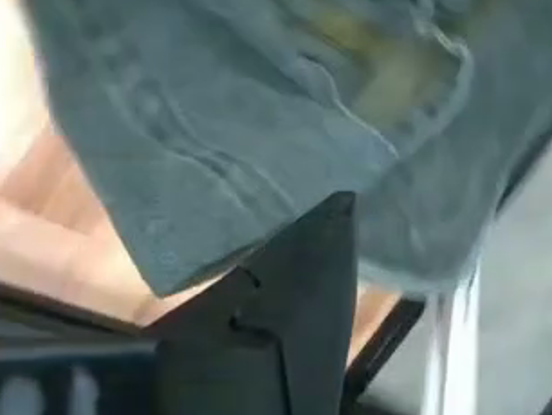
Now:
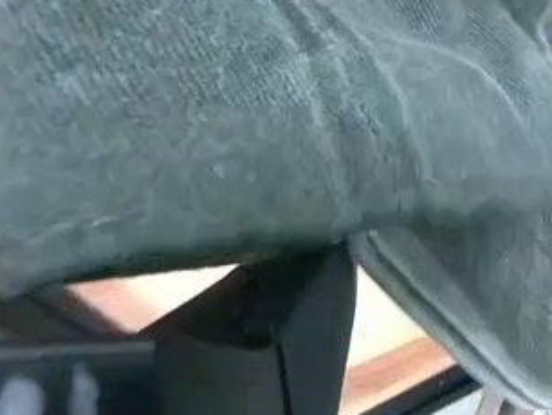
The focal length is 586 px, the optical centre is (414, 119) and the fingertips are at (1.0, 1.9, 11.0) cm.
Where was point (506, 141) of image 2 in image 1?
[329, 170]
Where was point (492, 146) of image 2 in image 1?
[325, 169]
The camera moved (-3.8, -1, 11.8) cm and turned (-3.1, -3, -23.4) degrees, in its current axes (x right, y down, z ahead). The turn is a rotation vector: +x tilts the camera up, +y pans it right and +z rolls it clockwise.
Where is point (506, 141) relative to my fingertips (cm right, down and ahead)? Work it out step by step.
In image 1: (329, 170)
Lens distortion: small
Without the rotation = (329, 170) rotated by (3.1, 3, 23.4) degrees = (353, 107)
Shift in x = 353 − 506 = -153 px
Pixels from centre = 353 − 414 = -61 px
Depth = (focal length × move right − pixels from centre × move ahead) ÷ shift = (586 × (-3.8) − (-61) × 11.8) ÷ (-153) = (-2226.8 − (-719.8)) ÷ (-153) = -1507 ÷ (-153) = 9.8 cm
Right of the camera = (x − centre x) × depth ÷ focal length = (506 − 414) × 9.8 ÷ 586 = 1.5 cm
Down from the camera = (y − centre y) × depth ÷ focal length = (141 − 119) × 9.8 ÷ 586 = 0.4 cm
Offset = (right, down, depth) − fingertips = (1.5, 0.4, 9.8) − (1.0, 1.9, 11.0) = (0.5, -1.5, -1.2) cm
Between the fingers? no
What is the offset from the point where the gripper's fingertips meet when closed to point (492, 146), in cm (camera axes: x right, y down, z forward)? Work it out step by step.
In image 1: (325, 169)
Lens distortion: small
Without the rotation = (325, 169) rotated by (3.1, 3, 23.4) degrees = (349, 105)
Shift in x = 349 − 492 = -143 px
Pixels from centre = 349 − 414 = -65 px
Depth = (focal length × move right − pixels from centre × move ahead) ÷ shift = (586 × (-3.8) − (-65) × 11.8) ÷ (-143) = (-2226.8 − (-767)) ÷ (-143) = -1459.8 ÷ (-143) = 10.2 cm
Right of the camera = (x − centre x) × depth ÷ focal length = (492 − 414) × 10.2 ÷ 586 = 1.4 cm
Down from the camera = (y − centre y) × depth ÷ focal length = (146 − 119) × 10.2 ÷ 586 = 0.5 cm
Offset = (right, down, depth) − fingertips = (1.4, 0.5, 10.2) − (1.0, 1.9, 11.0) = (0.4, -1.4, -0.8) cm
Between the fingers? maybe
